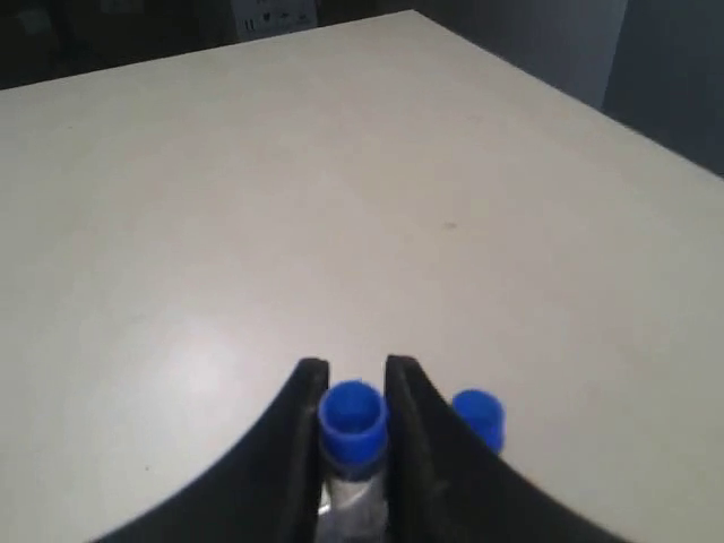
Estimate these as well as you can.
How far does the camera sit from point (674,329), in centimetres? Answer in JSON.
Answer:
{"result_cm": 29.7}
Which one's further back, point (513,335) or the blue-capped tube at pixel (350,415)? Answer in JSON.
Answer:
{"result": "point (513,335)"}
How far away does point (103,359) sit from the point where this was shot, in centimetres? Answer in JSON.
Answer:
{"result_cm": 29.8}
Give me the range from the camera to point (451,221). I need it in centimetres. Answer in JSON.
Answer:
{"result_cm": 37.8}
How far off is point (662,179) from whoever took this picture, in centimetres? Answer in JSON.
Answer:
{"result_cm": 40.7}
